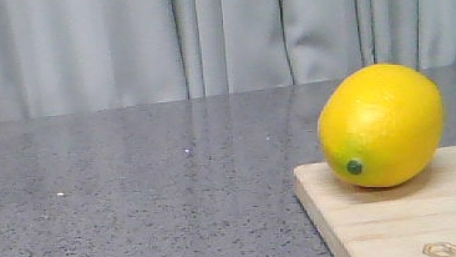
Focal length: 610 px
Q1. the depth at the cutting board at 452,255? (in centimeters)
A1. 28.2 cm

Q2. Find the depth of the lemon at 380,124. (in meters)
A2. 0.326 m

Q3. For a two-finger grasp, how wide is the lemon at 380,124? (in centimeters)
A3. 6.6 cm

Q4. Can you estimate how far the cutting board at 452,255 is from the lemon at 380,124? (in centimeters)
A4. 8.1 cm

